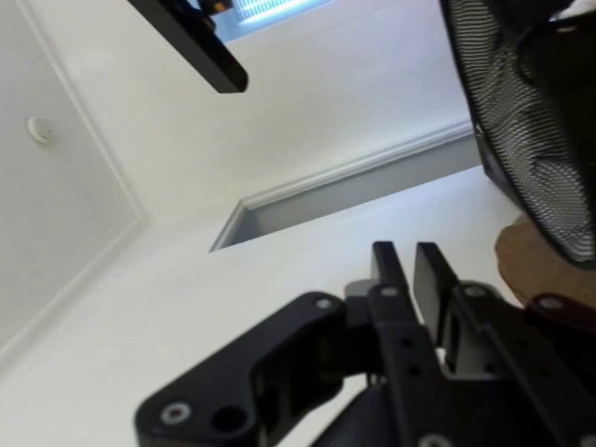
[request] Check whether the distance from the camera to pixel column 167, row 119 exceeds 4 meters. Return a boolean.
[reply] False
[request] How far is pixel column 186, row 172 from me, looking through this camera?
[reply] About 2.63 meters.
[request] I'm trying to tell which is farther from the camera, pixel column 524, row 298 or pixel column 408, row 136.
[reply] Pixel column 408, row 136.
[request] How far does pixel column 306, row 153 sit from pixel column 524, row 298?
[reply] About 1.86 meters.
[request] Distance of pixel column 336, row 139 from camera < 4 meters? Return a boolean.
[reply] True
